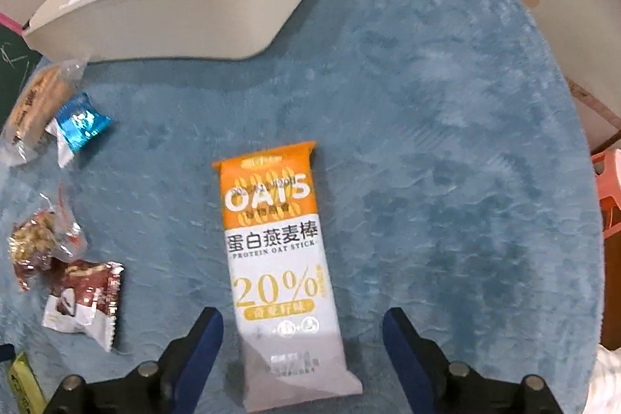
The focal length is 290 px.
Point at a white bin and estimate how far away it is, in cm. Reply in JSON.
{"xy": [190, 9], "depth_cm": 11.7}
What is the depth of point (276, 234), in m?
0.119
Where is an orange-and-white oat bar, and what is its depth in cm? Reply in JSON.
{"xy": [281, 279], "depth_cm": 11.5}
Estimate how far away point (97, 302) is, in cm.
13.1
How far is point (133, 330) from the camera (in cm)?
13.7
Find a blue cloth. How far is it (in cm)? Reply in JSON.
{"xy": [441, 148], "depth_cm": 14.1}
